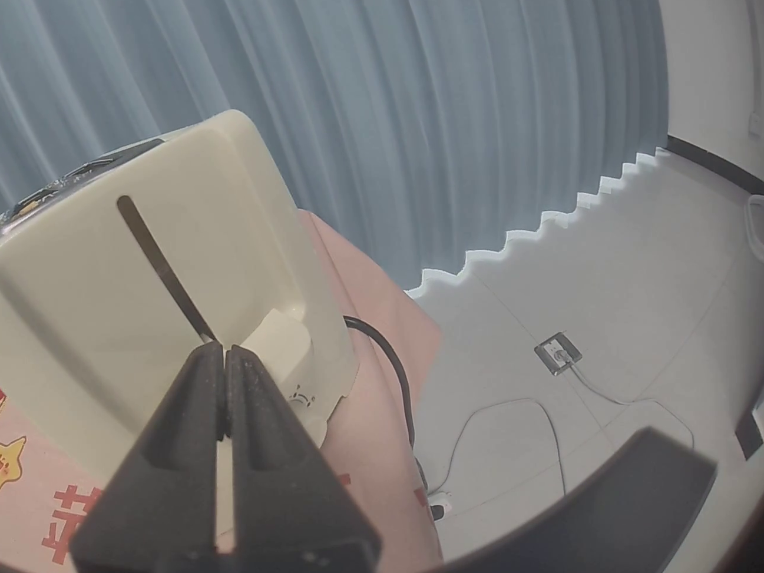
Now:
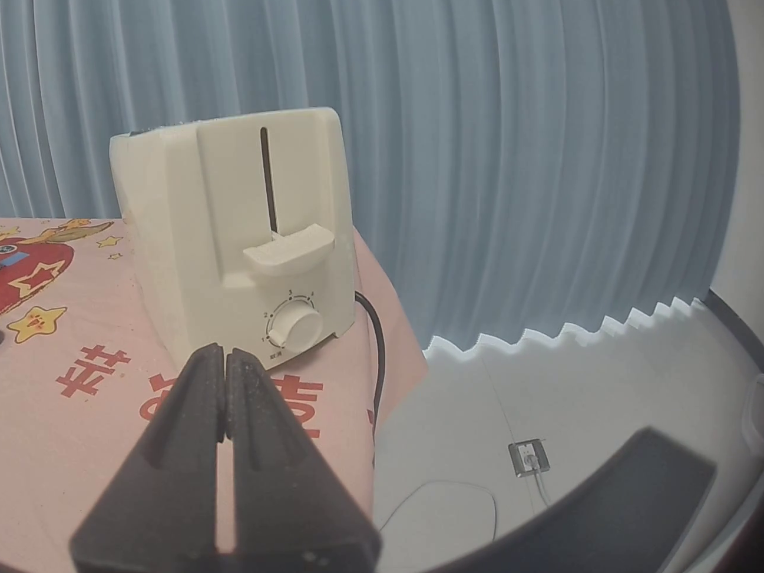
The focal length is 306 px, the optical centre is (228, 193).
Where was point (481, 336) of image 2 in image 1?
[468, 254]
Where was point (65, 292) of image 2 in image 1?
[19, 414]
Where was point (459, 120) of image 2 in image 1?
[380, 55]
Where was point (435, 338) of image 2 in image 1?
[424, 271]
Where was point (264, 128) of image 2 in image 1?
[129, 197]
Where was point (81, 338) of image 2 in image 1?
[50, 478]
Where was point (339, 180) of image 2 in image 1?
[286, 221]
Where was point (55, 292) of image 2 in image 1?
[10, 417]
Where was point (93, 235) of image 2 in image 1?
hidden
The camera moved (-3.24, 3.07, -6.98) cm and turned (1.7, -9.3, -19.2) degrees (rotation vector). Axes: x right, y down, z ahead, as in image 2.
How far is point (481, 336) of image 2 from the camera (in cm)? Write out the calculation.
Same point in image 1: (468, 254)
Lens distortion: too large to triangulate
Depth by eye ≈ 88.5 cm
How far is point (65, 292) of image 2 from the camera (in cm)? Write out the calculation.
Same point in image 1: (19, 414)
Lens distortion: too large to triangulate
Depth by eye ≈ 30.3 cm
